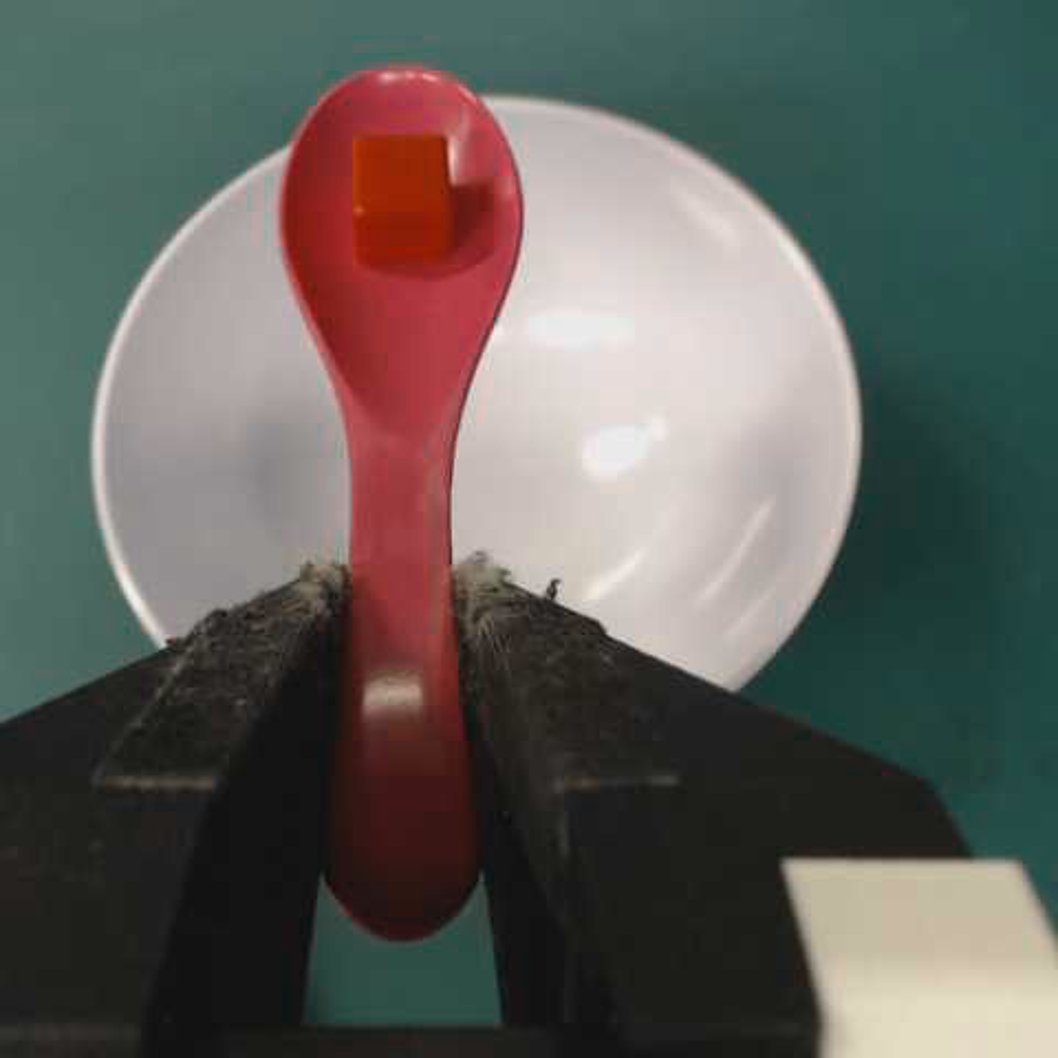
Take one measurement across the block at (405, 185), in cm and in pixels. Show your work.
True size: about 1.5 cm
Endpoints: (405, 135), (405, 267)
Apparent size = 267 - 135 = 132 px
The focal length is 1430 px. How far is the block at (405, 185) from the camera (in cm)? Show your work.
Distance = focal length * true size / apparent size = 1430 * 1.5 / 132 = 16.2 cm
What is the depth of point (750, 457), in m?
0.31
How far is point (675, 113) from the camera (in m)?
0.39
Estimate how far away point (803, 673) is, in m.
0.33
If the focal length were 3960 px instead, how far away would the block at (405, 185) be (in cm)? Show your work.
Distance = focal length * true size / apparent size = 3960 * 1.5 / 132 = 45.0 cm
